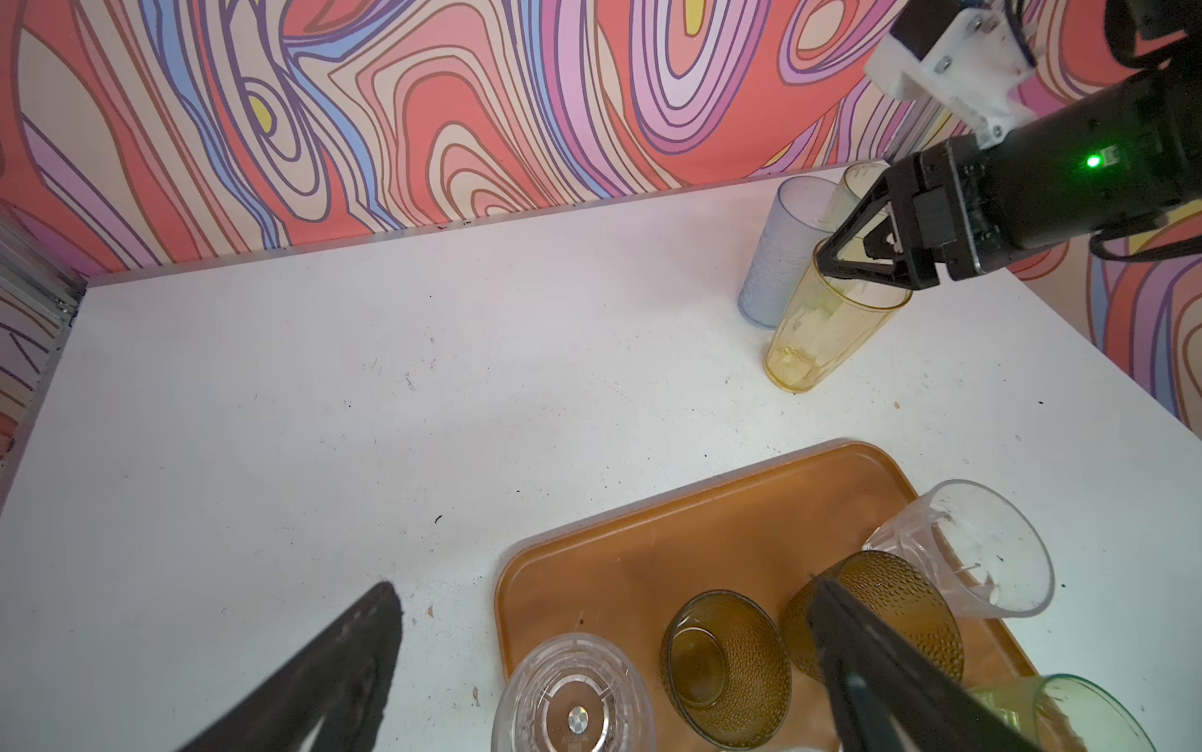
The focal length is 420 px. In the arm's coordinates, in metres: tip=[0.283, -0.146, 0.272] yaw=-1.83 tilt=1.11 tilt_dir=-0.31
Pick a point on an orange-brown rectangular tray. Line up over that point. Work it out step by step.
Orange-brown rectangular tray: at (753, 534)
Spot straight below the gripper: (567, 678)
Gap right in the picture ≈ 0.157 m
Gap up in the picture ≈ 0.096 m
Picture right, in the arm's axes = (cos(yaw), sin(yaw)) = (cos(-1.83), sin(-1.83)) = (-0.256, -0.967)
Picture up, in the arm's axes = (-sin(yaw), cos(yaw)) = (0.967, -0.256)
Move = gap right * picture right + gap up * picture up = 0.157 * (-0.256, -0.967) + 0.096 * (0.967, -0.256) = (0.053, -0.176) m
Target = tip + move = (0.283, -0.146) + (0.053, -0.176) = (0.336, -0.322) m
Length of the move = sqrt(0.053^2 + (-0.176)^2) = 0.184 m
Lined up already (within 0.02 m)? 0.184 >= 0.02, so no
